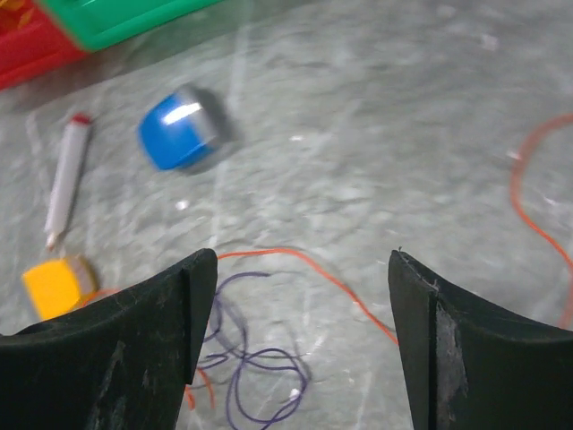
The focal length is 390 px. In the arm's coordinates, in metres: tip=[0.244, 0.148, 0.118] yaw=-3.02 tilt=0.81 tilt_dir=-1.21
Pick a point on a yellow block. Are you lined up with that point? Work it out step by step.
Yellow block: pixel (60, 281)
Spot straight below the gripper: (349, 226)
Error right in the image ≈ -0.215 m
Error up in the image ≈ -0.046 m
Image right, in the arm's axes = (cos(yaw), sin(yaw)) = (cos(-3.02), sin(-3.02)) = (-0.993, -0.121)
Image up, in the arm's axes = (-sin(yaw), cos(yaw)) = (0.121, -0.993)
Move = error right × image right + error up × image up = -0.215 × (-0.993, -0.121) + (-0.046) × (0.121, -0.993) = (0.208, 0.072) m
New position = tip + move = (0.244, 0.148) + (0.208, 0.072) = (0.452, 0.220) m
Distance to move = √(0.208² + 0.072²) = 0.220 m
Lined up (within 0.02 m)? 0.220 ≥ 0.02, so no
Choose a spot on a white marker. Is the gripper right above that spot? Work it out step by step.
White marker: pixel (79, 127)
Spot straight below the gripper: (349, 226)
Error right in the image ≈ -0.200 m
Error up in the image ≈ 0.069 m
Image right, in the arm's axes = (cos(yaw), sin(yaw)) = (cos(-3.02), sin(-3.02)) = (-0.993, -0.121)
Image up, in the arm's axes = (-sin(yaw), cos(yaw)) = (0.121, -0.993)
Move = error right × image right + error up × image up = -0.200 × (-0.993, -0.121) + 0.069 × (0.121, -0.993) = (0.207, -0.044) m
New position = tip + move = (0.244, 0.148) + (0.207, -0.044) = (0.451, 0.104) m
Distance to move = √(0.207² + (-0.044)²) = 0.212 m
Lined up (within 0.02 m)? 0.212 ≥ 0.02, so no
